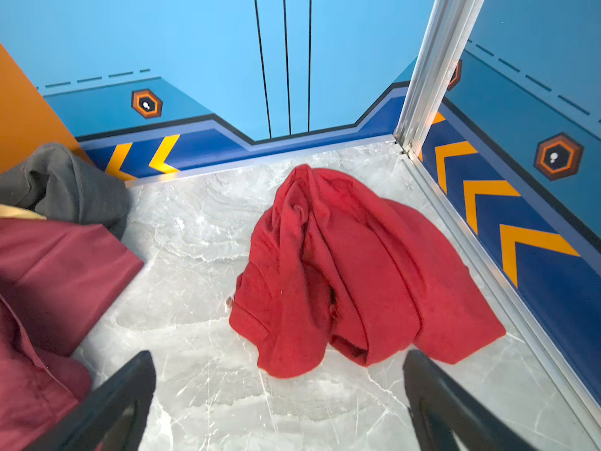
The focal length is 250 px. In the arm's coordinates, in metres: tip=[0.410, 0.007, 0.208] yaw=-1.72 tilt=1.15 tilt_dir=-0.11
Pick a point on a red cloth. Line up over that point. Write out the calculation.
Red cloth: pixel (355, 277)
Going straight down, the gripper lands at: (294, 408)
Gap right in the image ≈ 0.065 m
Gap up in the image ≈ 0.090 m
Image right, in the arm's axes = (cos(yaw), sin(yaw)) = (cos(-1.72), sin(-1.72)) = (-0.149, -0.989)
Image up, in the arm's axes = (-sin(yaw), cos(yaw)) = (0.989, -0.149)
Move = gap right × image right + gap up × image up = 0.065 × (-0.149, -0.989) + 0.090 × (0.989, -0.149) = (0.079, -0.078) m
Goal = tip + move = (0.410, 0.007) + (0.079, -0.078) = (0.489, -0.071) m
Distance to move = √(0.079² + (-0.078)²) = 0.111 m
Lined up before the move (within 0.02 m)? 0.111 ≥ 0.02, so no
